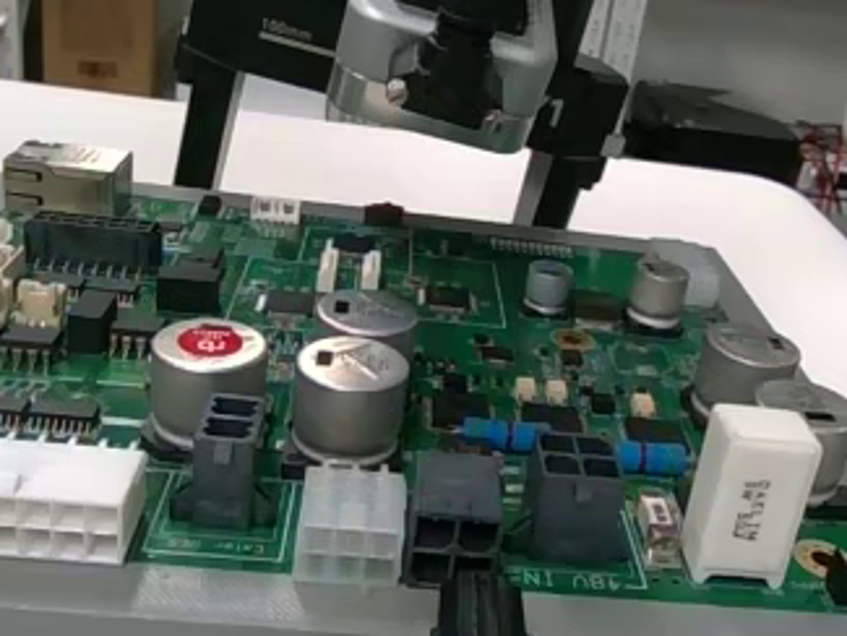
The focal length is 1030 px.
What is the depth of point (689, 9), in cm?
300.3
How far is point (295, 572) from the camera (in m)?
0.141
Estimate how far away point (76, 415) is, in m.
0.167
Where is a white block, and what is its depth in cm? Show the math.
Pixel: (749, 491)
Endpoints: (730, 574), (771, 410)
Size in the image = sqrt((771 - 730)^2 + (574 - 410)^2) = 169 px
Real size ≈ 2.5 cm
Depth = focal length * real size / size in the image = 1030 * 2.5 / 169 = 15.2 cm
